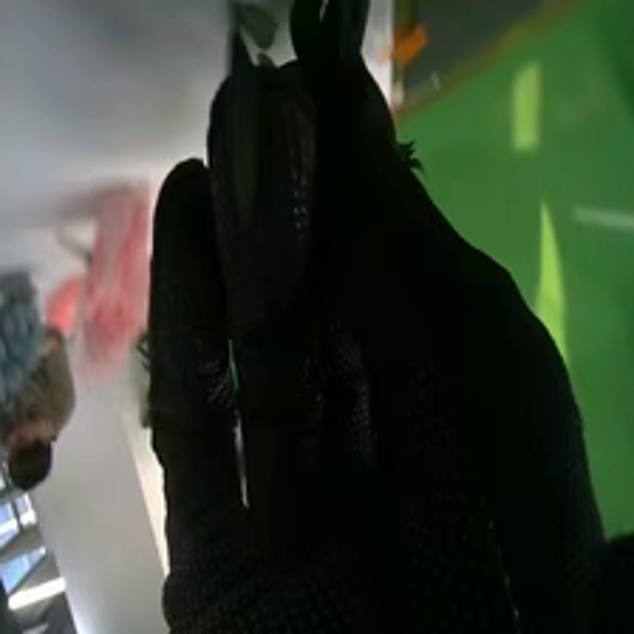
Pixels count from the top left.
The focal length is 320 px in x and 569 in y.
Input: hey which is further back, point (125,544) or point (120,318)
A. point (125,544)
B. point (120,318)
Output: A
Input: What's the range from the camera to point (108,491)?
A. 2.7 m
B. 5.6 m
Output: A
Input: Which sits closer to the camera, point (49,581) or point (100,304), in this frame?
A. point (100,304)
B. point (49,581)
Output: A
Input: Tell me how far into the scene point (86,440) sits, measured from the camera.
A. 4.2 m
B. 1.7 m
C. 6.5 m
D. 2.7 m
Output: D
